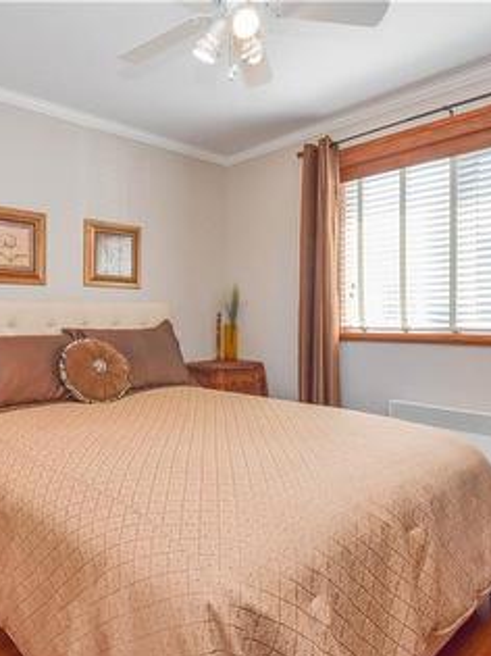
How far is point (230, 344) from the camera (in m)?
4.05
